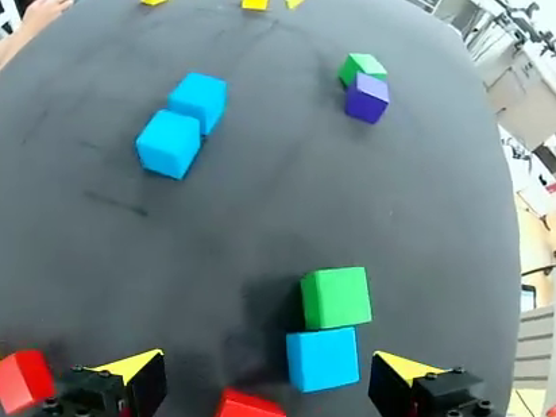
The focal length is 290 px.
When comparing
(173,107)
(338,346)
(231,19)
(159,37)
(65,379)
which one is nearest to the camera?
(65,379)

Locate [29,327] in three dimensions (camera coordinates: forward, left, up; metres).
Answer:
(0.118, 0.162, -0.069)

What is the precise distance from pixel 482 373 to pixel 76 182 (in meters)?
0.35

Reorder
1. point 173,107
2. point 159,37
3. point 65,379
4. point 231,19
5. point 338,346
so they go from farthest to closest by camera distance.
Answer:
1. point 231,19
2. point 159,37
3. point 173,107
4. point 338,346
5. point 65,379

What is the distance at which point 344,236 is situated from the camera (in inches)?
7.40

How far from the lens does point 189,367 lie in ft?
0.44

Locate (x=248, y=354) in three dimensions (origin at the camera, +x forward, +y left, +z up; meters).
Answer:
(0.145, 0.016, -0.082)

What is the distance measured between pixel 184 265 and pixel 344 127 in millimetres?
169

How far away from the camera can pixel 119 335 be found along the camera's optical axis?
0.13 metres

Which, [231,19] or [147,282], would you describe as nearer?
[147,282]

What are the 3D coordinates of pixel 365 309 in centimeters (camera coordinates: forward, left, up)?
(14.0, -4.7, -5.3)

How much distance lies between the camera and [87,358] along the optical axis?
122 millimetres

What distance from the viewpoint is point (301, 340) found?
0.13 metres

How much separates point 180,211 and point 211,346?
0.09 meters

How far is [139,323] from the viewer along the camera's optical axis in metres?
0.14

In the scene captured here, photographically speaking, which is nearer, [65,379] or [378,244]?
[65,379]

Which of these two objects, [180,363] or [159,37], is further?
[159,37]

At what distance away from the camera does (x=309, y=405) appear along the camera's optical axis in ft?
0.45

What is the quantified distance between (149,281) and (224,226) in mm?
58

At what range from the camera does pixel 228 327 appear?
0.490 ft

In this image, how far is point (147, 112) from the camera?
203 millimetres

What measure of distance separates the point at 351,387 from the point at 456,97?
0.38 m

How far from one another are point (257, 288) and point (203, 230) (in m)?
0.05
